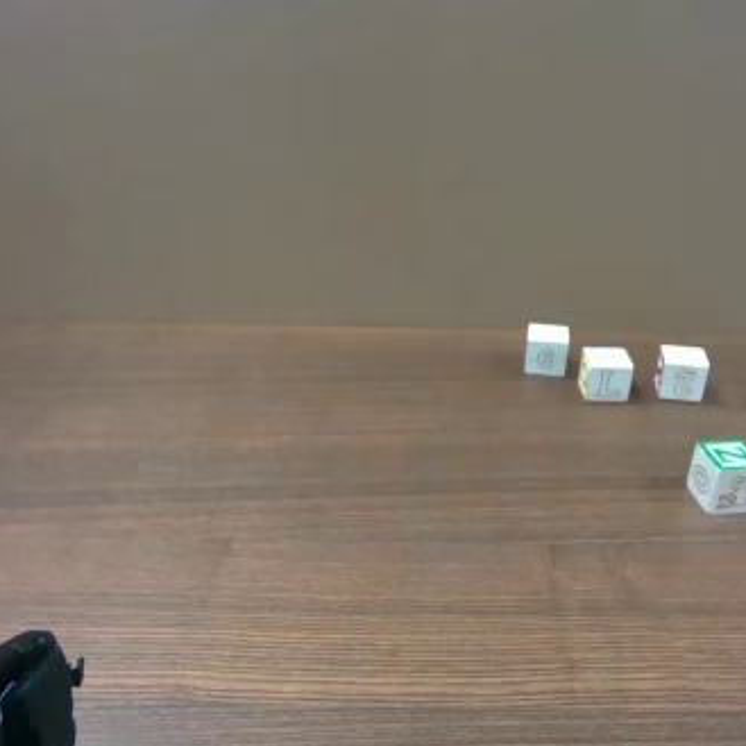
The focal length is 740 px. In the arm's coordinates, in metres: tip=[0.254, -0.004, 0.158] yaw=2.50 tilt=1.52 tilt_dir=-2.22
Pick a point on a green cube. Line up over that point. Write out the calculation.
Green cube: pixel (726, 475)
Where the gripper would land: below the image
Error right in the image: about 0.168 m
Error up in the image: about 0.264 m
Image right, in the arm's axes = (cos(yaw), sin(yaw)) = (cos(2.50), sin(2.50)) = (-0.801, 0.598)
Image up, in the arm's axes = (-sin(yaw), cos(yaw)) = (-0.598, -0.801)
Move = error right * image right + error up * image up = 0.168 * (-0.801, 0.598) + 0.264 * (-0.598, -0.801) = (-0.292, -0.111) m
Target = tip + move = (0.254, -0.004) + (-0.292, -0.111) = (-0.038, -0.115) m
Distance to move = sqrt((-0.292)^2 + (-0.111)^2) = 0.312 m
Already lined up (within 0.02 m)? 0.312 >= 0.02, so no
